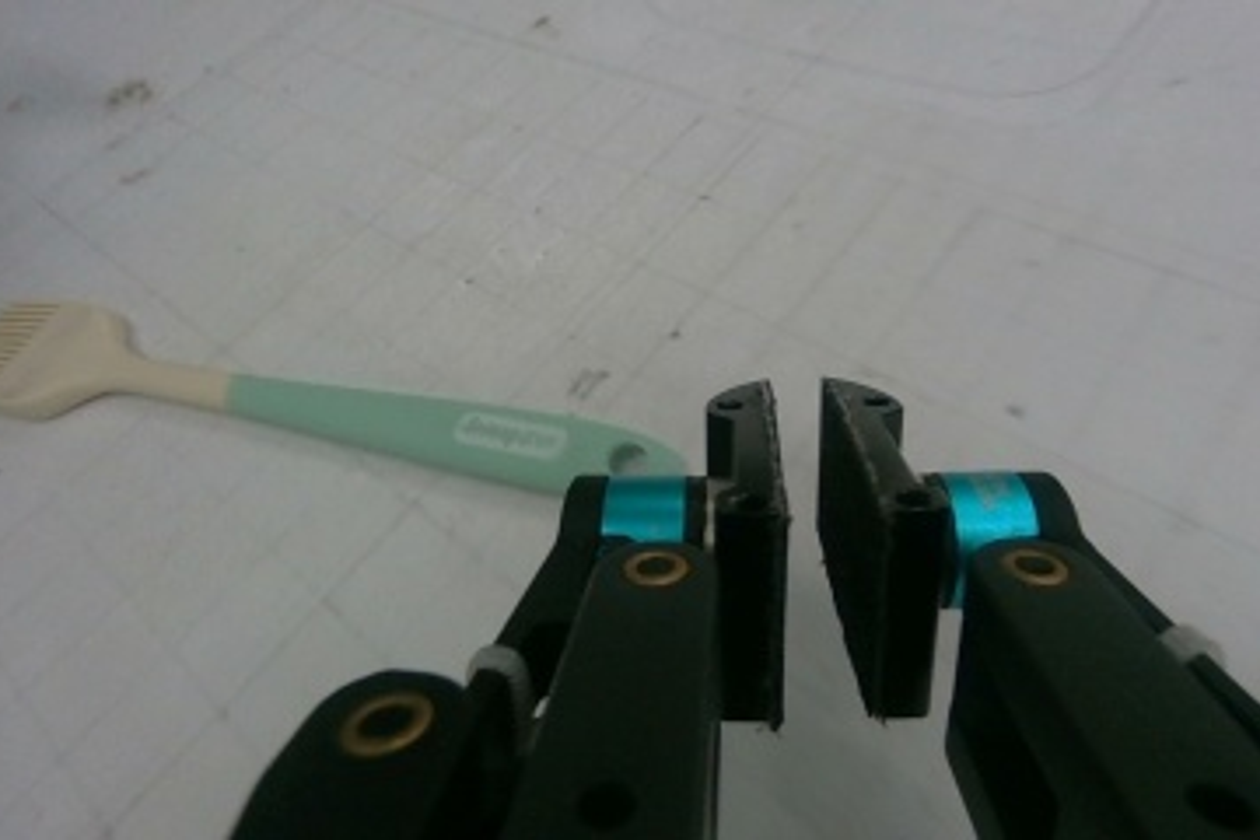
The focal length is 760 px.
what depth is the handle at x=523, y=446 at It's 14.6 cm away.
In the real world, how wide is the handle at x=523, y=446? 1.4 cm, roughly.
